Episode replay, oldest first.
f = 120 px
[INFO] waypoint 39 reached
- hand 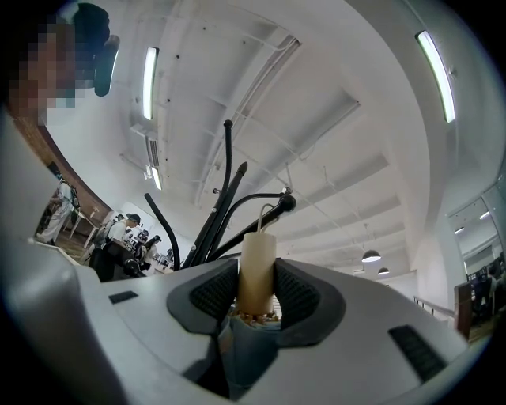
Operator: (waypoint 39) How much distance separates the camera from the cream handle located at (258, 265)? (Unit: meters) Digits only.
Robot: 0.10
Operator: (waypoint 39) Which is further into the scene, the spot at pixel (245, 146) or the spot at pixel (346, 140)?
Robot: spot at pixel (245, 146)
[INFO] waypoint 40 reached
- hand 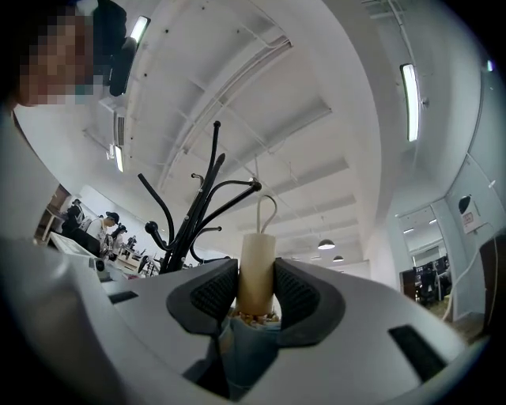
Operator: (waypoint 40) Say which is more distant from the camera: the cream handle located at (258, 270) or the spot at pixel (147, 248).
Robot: spot at pixel (147, 248)
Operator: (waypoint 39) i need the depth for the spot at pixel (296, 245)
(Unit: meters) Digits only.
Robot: 4.90
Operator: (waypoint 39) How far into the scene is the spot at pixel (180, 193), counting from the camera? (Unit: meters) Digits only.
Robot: 4.31
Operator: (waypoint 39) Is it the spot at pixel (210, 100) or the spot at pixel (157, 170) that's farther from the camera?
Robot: spot at pixel (157, 170)
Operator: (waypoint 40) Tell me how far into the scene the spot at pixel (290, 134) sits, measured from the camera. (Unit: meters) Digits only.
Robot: 1.98
